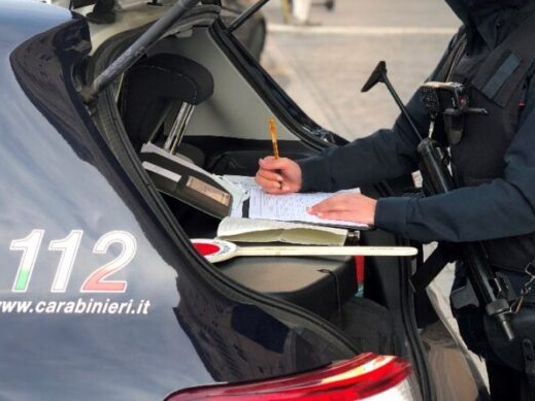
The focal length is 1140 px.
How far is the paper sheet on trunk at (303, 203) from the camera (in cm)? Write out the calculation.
Edge pixels: (230, 209), (368, 227)
Actual size ≈ 32.8 cm
Apparent size = √((368 - 230)² + (227 - 209)²) = 139 px
Distance from the camera = focal length · actual size / apparent size = 1140 · 32.8 / 139 = 269.0 cm
